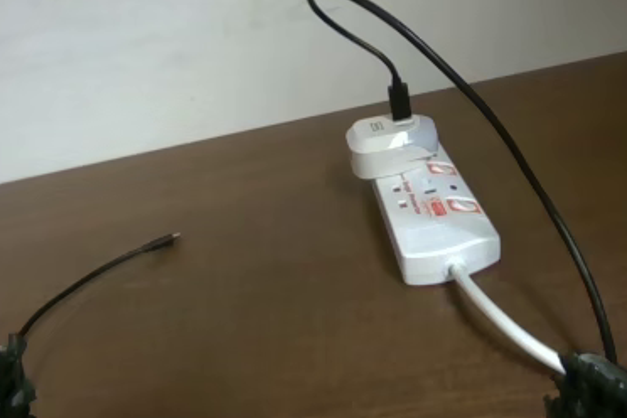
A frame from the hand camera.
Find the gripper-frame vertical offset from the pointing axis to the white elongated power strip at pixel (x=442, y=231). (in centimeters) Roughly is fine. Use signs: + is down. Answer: 11
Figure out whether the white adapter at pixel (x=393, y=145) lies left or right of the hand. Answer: right
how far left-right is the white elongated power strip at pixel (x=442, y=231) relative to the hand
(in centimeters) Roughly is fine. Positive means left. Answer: -9
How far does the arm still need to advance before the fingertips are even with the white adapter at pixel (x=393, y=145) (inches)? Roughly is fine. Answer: 13
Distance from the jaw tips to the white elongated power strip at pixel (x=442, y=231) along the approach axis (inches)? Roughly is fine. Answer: 9
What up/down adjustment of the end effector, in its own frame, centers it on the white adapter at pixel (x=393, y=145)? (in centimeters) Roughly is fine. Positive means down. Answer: 8
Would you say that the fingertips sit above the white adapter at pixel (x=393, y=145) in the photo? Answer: no
